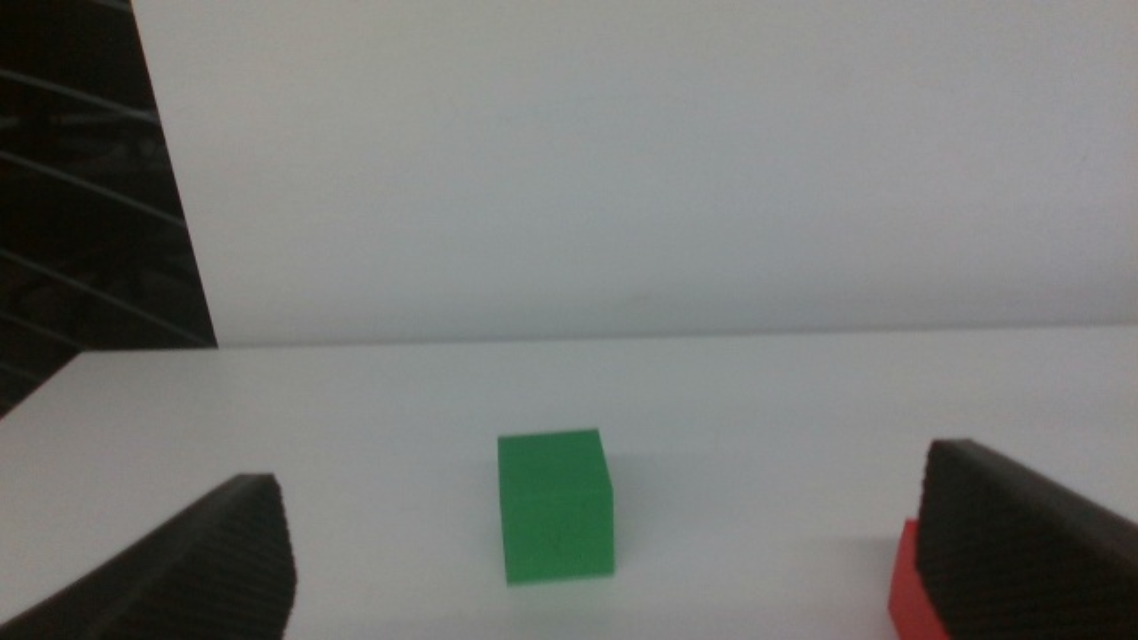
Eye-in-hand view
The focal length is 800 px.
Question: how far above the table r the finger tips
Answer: 18.3 centimetres

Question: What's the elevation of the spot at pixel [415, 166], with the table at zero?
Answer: 11.6 centimetres

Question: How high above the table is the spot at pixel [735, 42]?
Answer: 19.7 centimetres

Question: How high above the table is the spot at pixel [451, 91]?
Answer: 16.9 centimetres

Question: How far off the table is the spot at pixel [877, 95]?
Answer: 15.9 centimetres

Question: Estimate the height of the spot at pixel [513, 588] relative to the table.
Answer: 0.0 centimetres

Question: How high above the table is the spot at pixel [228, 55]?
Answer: 19.4 centimetres

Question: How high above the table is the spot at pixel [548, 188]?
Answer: 9.7 centimetres

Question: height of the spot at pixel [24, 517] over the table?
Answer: 0.0 centimetres

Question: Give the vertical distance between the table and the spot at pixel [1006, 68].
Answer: 17.7 centimetres

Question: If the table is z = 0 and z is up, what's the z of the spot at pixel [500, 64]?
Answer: 18.6 centimetres

